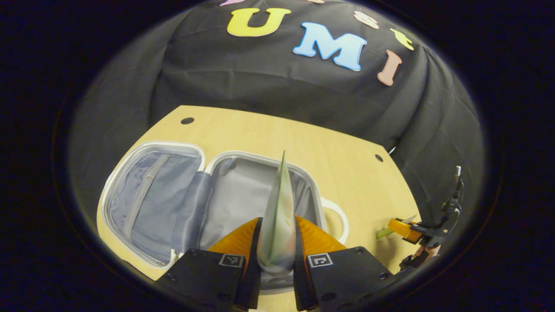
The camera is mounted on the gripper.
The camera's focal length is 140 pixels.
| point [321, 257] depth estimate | 5.7 cm. |
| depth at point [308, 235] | 9.1 cm. |
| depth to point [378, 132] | 88.0 cm. |
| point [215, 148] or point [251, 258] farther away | Point [215, 148]. |
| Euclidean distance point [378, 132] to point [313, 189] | 100.5 cm. |
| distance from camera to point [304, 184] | 30.3 cm. |
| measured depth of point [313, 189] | 27.7 cm. |
